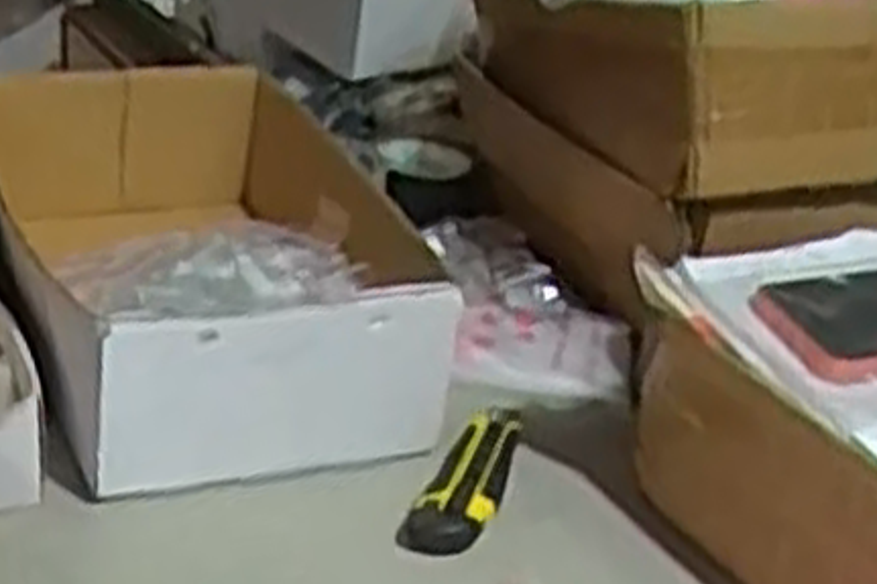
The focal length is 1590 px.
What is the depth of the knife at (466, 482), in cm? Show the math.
Edge pixels: (518, 411), (421, 554)
Physical size parallel to the image plane: about 9.4 cm
Size in the image = sqrt((518 - 421)^2 + (554 - 411)^2) = 173 px
Depth = focal length * physical size / size in the image = 1590 * 9.4 / 173 = 86.4 cm
